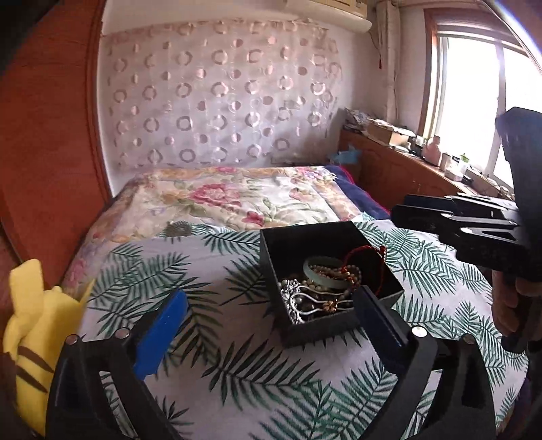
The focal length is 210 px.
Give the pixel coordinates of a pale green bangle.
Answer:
(327,271)

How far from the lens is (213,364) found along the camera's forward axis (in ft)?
0.55

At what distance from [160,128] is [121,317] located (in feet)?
6.39

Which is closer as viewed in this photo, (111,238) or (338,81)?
(111,238)

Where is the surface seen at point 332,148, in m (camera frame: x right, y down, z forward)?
(0.678, -0.901, 2.104)

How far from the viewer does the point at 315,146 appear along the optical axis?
2041 mm

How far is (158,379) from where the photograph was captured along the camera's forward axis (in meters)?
0.14

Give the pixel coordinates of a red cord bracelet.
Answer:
(368,260)

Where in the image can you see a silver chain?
[292,291]

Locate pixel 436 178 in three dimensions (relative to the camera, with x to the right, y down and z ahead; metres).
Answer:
(1.116, -0.346, 1.038)

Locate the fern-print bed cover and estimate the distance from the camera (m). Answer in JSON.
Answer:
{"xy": [210, 365], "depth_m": 0.165}

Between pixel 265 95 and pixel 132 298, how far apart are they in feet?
6.50

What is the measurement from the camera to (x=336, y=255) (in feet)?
0.93

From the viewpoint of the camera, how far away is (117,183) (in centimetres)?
171.7

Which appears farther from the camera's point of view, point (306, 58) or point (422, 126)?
point (306, 58)

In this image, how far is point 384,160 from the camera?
1504 millimetres

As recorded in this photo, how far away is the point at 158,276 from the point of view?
247 millimetres

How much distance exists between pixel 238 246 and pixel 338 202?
86.4 centimetres

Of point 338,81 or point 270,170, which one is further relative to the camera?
point 338,81

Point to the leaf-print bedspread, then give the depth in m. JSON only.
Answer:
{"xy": [210, 271], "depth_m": 0.264}

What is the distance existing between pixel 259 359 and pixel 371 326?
0.441 feet

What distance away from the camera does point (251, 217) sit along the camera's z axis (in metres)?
0.88
